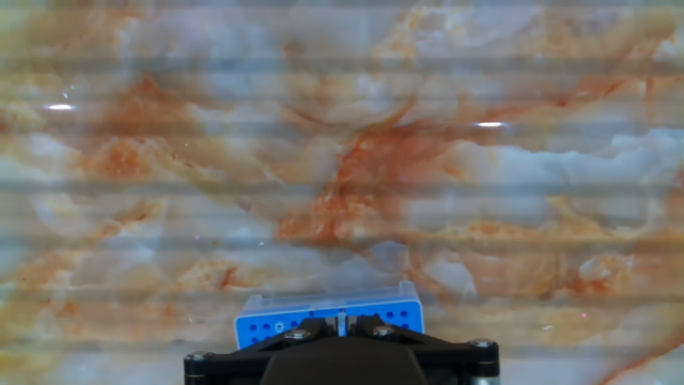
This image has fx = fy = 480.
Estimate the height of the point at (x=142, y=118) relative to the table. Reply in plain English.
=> It's 0.0in up.
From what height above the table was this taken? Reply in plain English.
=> The camera is at 12.7in.
